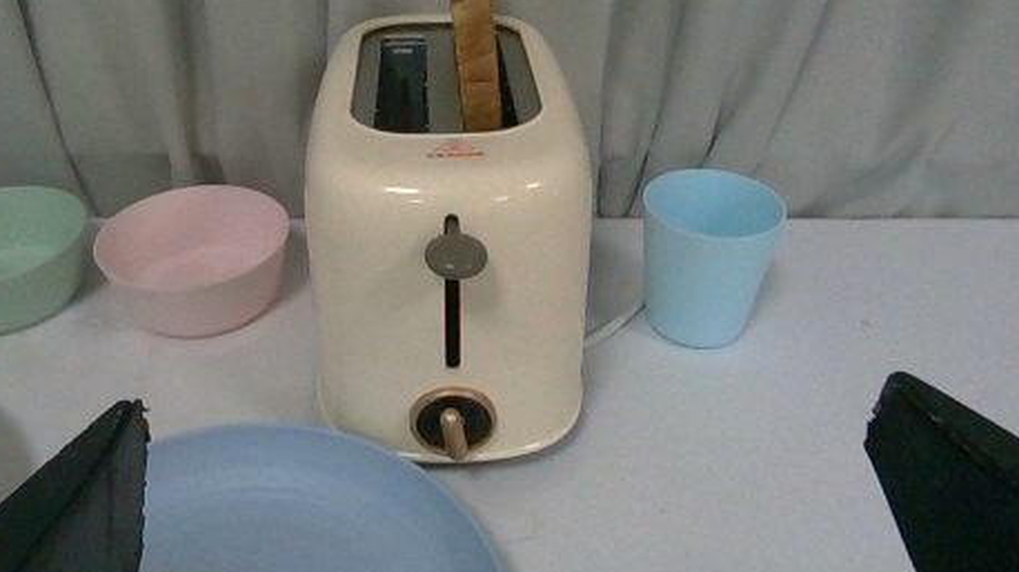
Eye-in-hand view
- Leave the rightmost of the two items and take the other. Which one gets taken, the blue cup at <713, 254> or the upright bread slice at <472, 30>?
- the upright bread slice
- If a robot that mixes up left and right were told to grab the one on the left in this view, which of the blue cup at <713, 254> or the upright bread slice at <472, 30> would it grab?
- the blue cup
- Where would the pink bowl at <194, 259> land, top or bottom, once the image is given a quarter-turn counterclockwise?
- bottom
